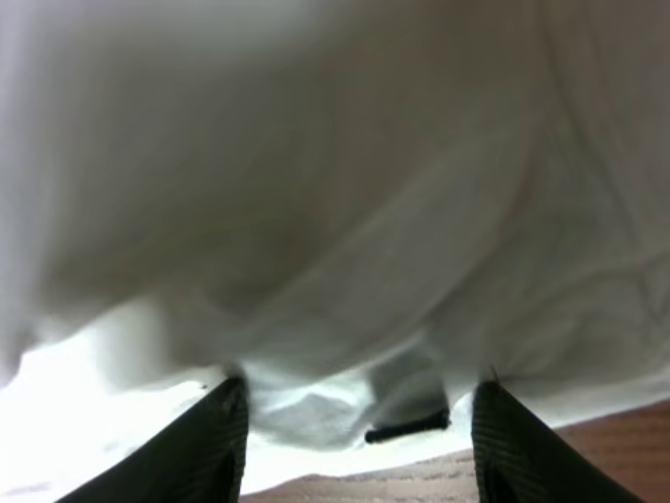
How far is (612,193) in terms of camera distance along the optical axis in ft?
0.255

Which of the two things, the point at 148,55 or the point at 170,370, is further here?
the point at 170,370

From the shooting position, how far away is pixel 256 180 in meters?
0.085

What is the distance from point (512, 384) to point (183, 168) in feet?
0.263

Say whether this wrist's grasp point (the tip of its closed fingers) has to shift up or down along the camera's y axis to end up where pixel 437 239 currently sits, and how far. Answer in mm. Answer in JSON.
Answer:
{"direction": "up", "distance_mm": 37}

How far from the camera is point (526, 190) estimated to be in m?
0.080

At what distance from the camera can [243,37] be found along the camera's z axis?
7.6cm

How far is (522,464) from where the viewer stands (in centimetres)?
6.6

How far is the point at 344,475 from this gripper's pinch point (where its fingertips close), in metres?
0.028

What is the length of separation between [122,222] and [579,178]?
0.086 meters

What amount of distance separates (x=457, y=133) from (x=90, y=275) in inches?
3.04

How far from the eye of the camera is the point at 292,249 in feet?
0.292

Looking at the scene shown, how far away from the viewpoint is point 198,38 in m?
0.076

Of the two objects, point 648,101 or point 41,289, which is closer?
point 648,101

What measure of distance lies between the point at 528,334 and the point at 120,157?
0.281ft

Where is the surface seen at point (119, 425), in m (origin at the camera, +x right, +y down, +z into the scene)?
(-0.051, 0.042, 0.111)

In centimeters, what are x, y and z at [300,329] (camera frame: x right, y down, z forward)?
(-0.7, 1.6, 9.4)

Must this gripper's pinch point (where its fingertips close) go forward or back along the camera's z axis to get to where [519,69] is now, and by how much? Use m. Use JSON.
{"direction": "back", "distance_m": 0.022}

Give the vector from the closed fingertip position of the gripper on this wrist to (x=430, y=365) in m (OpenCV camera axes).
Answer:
(0.015, -0.010, 0.001)

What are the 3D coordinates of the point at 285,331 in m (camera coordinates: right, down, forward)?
(-0.010, 0.017, 0.095)

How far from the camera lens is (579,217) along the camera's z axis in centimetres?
8.0

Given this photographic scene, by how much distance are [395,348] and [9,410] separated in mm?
93

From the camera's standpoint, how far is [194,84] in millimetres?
79

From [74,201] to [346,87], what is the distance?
2.21 inches
